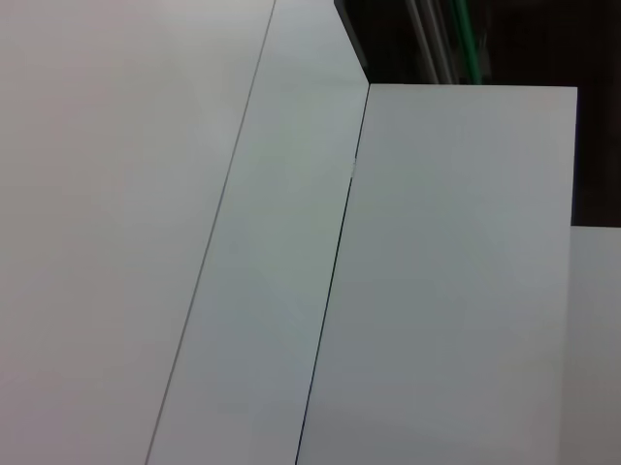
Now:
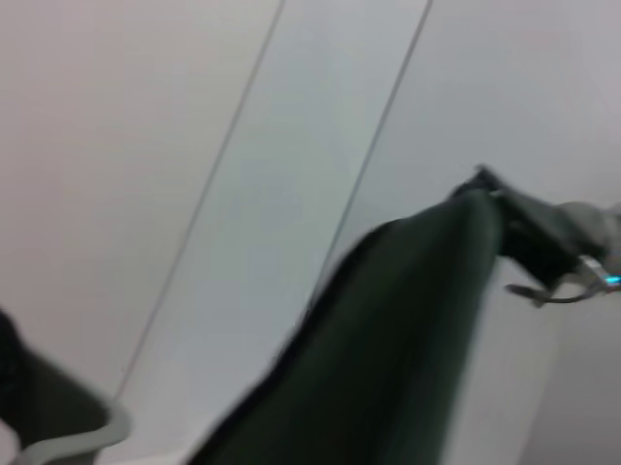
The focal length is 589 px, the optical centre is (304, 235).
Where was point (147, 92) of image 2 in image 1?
[94, 357]
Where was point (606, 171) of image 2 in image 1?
[561, 338]
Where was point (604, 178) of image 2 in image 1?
[560, 345]
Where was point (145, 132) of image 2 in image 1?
[94, 398]
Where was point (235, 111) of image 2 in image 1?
[188, 350]
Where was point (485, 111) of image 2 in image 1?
[432, 295]
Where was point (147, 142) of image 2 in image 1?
[97, 408]
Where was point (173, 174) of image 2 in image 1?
[128, 434]
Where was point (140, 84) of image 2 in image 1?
[87, 352]
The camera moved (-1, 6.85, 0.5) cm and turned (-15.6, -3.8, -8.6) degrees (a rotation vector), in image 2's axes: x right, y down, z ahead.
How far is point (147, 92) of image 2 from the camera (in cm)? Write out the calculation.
Match in image 1: (94, 357)
Lens distortion: small
Corrected for the turn = (94, 357) rotated by (15.6, 3.8, 8.6) degrees = (136, 166)
Disparity in y = 166 - 92 = 74 px
Pixels from centre = 166 - 235 = -69 px
Depth = (focal length × move down - pixels from centre × move ahead) / disparity = (589 × 6.85 - (-69) × 0.5) / 74 = (4034.65 - (-34.5)) / 74 = 4069.15 / 74 = 55.0 cm
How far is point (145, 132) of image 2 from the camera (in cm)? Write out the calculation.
Match in image 1: (94, 398)
Lens distortion: small
Corrected for the turn = (94, 398) rotated by (15.6, 3.8, 8.6) degrees = (134, 204)
Disparity in y = 204 - 132 = 72 px
Pixels from centre = 204 - 235 = -31 px
Depth = (focal length × move down - pixels from centre × move ahead) / disparity = (589 × 6.85 - (-31) × 0.5) / 72 = (4034.65 - (-15.5)) / 72 = 4050.15 / 72 = 56.3 cm
